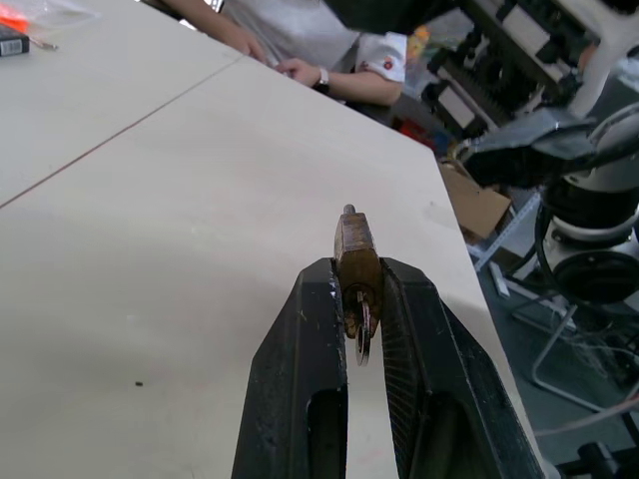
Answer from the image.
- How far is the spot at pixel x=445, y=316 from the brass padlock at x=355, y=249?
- 0.03 metres
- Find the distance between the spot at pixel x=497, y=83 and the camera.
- 0.15 metres
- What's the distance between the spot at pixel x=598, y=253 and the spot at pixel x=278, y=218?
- 0.25 metres
